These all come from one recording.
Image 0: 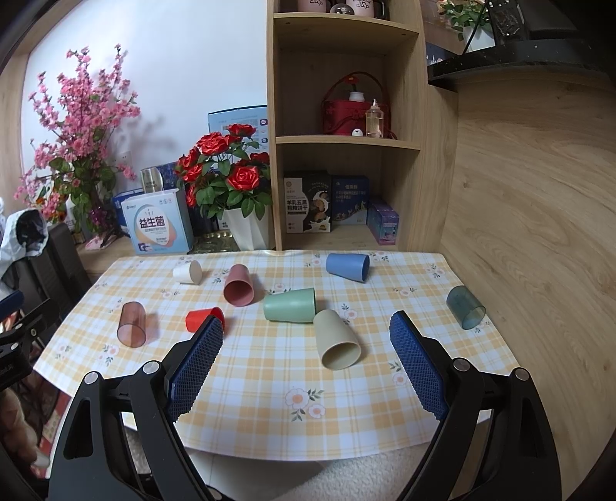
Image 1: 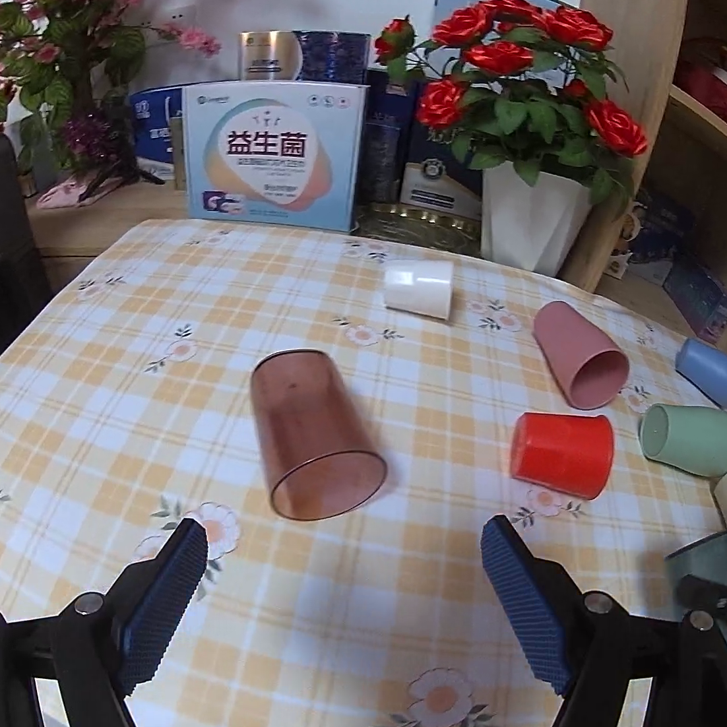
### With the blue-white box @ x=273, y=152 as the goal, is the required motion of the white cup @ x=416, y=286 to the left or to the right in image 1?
left

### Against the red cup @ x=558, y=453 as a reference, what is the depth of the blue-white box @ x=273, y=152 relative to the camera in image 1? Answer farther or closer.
farther

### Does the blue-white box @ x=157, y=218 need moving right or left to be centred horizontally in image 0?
right

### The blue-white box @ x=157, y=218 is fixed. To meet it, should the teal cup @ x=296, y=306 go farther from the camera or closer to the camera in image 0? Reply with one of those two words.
farther

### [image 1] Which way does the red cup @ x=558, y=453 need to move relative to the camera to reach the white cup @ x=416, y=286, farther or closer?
farther

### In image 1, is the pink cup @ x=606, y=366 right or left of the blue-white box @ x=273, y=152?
right

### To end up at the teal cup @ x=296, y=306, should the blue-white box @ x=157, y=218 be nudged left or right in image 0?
right

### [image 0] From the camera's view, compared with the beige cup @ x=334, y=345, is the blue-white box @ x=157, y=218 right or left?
left

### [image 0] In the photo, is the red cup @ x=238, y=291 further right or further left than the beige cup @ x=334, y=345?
left

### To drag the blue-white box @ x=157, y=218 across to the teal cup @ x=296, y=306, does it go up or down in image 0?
down

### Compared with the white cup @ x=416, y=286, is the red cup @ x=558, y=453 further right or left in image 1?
right

